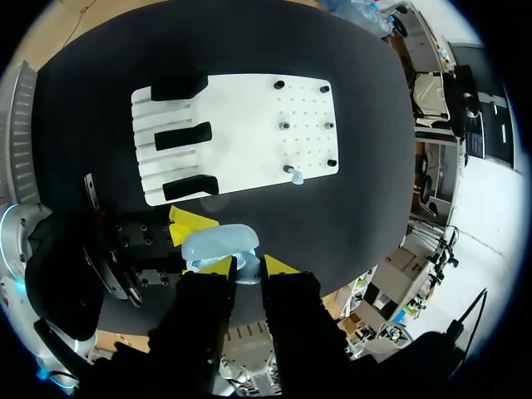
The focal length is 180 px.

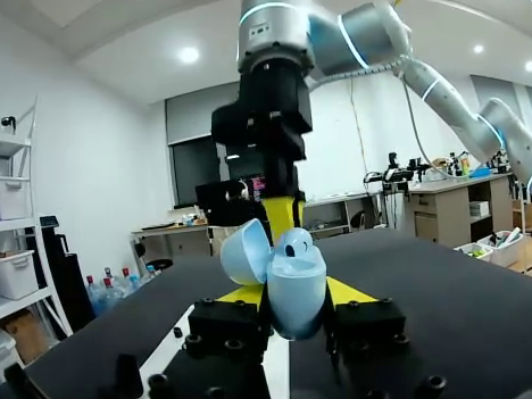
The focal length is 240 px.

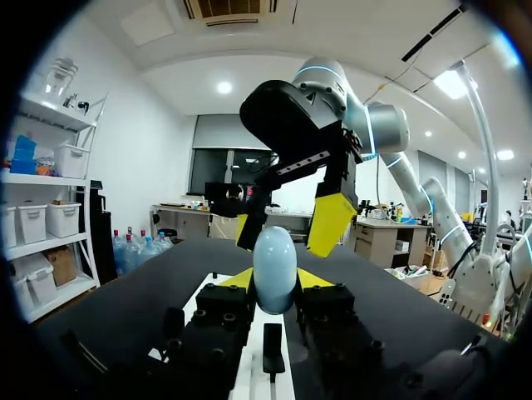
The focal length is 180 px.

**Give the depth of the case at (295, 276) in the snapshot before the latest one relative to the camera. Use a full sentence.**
In camera coordinates, the case at (295, 276) in the snapshot before the latest one has a depth of 9.2 centimeters.

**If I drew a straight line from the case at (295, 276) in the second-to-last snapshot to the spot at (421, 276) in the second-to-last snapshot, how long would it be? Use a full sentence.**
Measured point to point, the case at (295, 276) in the second-to-last snapshot and the spot at (421, 276) in the second-to-last snapshot are 32.3 centimeters apart.

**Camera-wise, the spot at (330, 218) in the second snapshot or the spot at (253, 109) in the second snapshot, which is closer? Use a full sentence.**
The nearer to the camera, of the spot at (330, 218) in the second snapshot and the spot at (253, 109) in the second snapshot, is the spot at (253, 109) in the second snapshot.

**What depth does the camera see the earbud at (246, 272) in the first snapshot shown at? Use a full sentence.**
The depth at the earbud at (246, 272) in the first snapshot shown is 9.7 centimeters.

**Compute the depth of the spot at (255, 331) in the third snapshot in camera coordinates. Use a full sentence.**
The z-distance from the camera to the spot at (255, 331) in the third snapshot is 19.2 centimeters.

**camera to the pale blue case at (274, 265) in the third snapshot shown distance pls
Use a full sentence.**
The estimated depth of the pale blue case at (274, 265) in the third snapshot shown from the camera is 9.1 centimeters.

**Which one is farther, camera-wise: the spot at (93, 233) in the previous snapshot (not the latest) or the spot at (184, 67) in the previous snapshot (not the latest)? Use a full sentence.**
Depth comparison of the spot at (93, 233) in the previous snapshot (not the latest) and the spot at (184, 67) in the previous snapshot (not the latest): the farther is the spot at (184, 67) in the previous snapshot (not the latest).

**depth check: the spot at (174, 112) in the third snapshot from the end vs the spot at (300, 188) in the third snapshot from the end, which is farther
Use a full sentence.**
Of the spot at (174, 112) in the third snapshot from the end and the spot at (300, 188) in the third snapshot from the end, the one farther from the camera is the spot at (300, 188) in the third snapshot from the end.

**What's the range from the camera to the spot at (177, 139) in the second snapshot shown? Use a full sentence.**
From the lens, the spot at (177, 139) in the second snapshot shown is about 302.1 centimeters away.

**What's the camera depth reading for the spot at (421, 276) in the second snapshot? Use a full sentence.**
The range from the camera to the spot at (421, 276) in the second snapshot is 30.3 centimeters.

